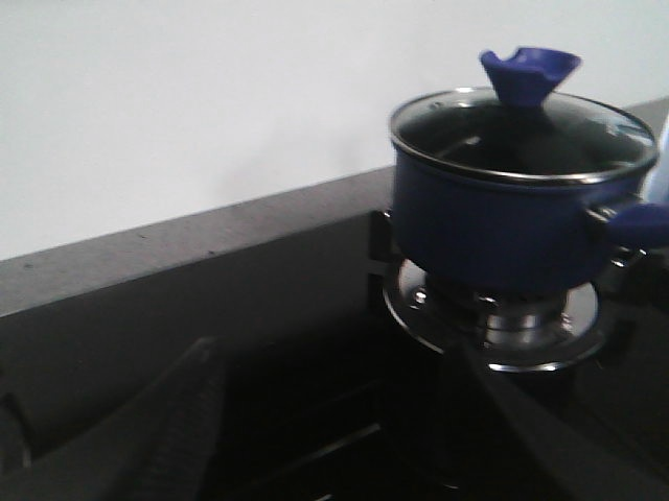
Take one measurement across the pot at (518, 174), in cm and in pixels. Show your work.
Real size ~ 16.1 cm
Opposite edges: (528, 48), (530, 293)
Size in pixels = sqrt((530 - 528)**2 + (293 - 48)**2) = 245 px
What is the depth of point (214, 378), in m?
0.094
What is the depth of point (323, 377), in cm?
35.9
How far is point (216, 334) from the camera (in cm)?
39.9
